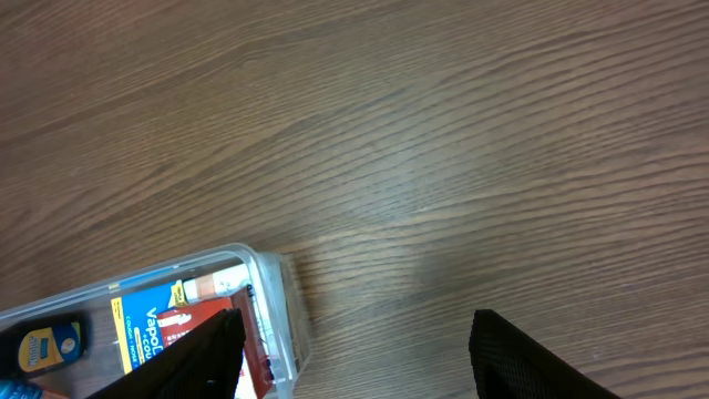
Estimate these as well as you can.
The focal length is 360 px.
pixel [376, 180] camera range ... 0.350 m.
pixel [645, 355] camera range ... 0.297 m.
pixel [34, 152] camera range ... 0.424 m.
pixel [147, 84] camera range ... 0.405 m.
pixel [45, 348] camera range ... 0.342 m.
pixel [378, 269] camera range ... 0.342 m.
